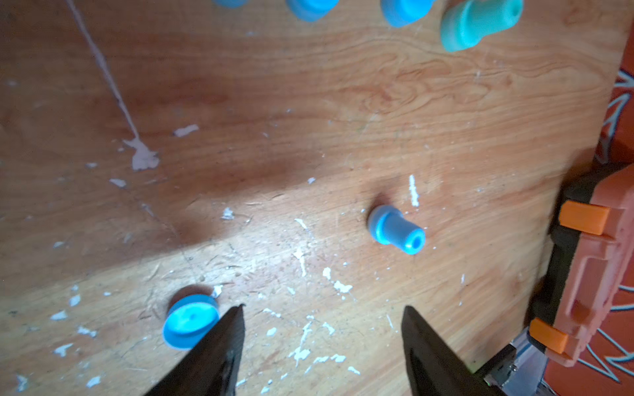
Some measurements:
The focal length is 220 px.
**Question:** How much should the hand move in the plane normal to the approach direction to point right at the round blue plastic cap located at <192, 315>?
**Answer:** Left: 0.069 meters and down: 0.022 meters.

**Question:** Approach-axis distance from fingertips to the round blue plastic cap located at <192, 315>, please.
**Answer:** About 0.016 meters.

